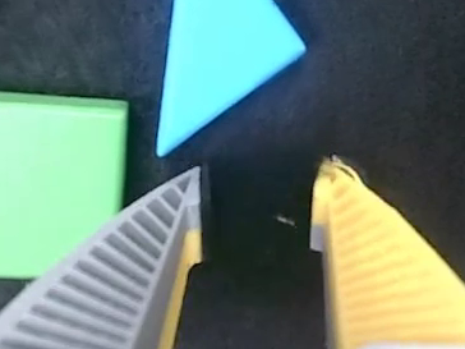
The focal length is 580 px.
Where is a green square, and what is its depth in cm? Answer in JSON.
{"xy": [26, 168], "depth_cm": 10.8}
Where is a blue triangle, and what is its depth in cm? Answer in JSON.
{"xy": [233, 40], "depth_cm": 10.4}
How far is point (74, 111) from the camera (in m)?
0.106
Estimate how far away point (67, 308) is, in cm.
8.4
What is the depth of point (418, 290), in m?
0.087
